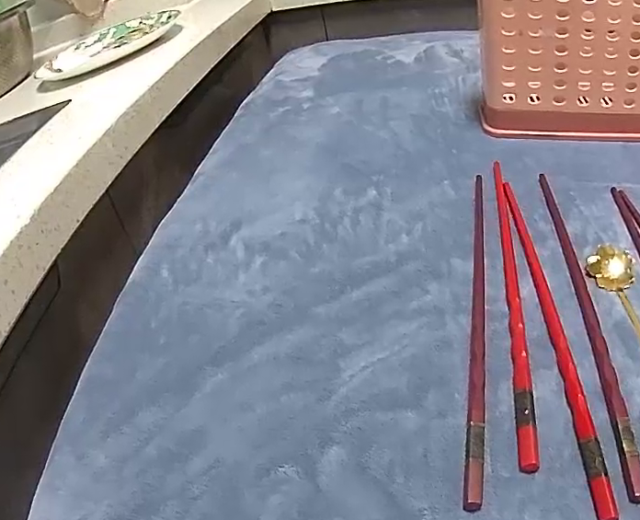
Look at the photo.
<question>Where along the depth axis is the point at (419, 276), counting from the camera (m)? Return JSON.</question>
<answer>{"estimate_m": 0.318}</answer>
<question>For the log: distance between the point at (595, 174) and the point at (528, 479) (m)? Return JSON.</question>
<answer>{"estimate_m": 0.245}</answer>
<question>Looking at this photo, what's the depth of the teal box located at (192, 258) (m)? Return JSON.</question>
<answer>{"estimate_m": null}</answer>
